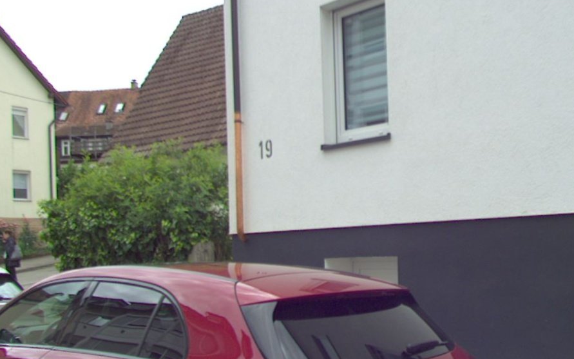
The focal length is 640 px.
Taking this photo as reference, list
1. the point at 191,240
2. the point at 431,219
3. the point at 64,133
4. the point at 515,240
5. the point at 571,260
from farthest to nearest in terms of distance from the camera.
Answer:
the point at 64,133, the point at 191,240, the point at 431,219, the point at 515,240, the point at 571,260

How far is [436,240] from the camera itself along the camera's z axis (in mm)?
5669

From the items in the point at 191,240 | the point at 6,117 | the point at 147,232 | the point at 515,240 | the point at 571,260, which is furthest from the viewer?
the point at 6,117

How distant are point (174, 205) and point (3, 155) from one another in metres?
26.9

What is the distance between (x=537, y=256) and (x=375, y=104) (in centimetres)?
257

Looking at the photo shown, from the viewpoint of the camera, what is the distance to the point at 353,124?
6.81 m

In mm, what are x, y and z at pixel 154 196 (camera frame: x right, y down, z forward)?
(-1818, 248, 9153)

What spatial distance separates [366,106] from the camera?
6.72 meters

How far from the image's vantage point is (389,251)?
5985 millimetres

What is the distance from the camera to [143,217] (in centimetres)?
927

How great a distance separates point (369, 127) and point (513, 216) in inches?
74.8

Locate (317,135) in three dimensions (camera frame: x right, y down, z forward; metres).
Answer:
(0.33, -0.43, 6.75)

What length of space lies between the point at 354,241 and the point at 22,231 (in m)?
29.9

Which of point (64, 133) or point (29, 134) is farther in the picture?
point (64, 133)

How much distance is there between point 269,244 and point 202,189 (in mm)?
2222

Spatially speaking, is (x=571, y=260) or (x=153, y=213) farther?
(x=153, y=213)

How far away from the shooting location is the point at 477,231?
532 cm

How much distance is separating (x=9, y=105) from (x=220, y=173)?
27042mm

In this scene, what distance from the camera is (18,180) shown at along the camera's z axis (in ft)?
110

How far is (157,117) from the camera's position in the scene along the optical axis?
959 inches

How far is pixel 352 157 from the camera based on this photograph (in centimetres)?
638

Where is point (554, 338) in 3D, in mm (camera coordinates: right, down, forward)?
(2099, 1197, 4777)
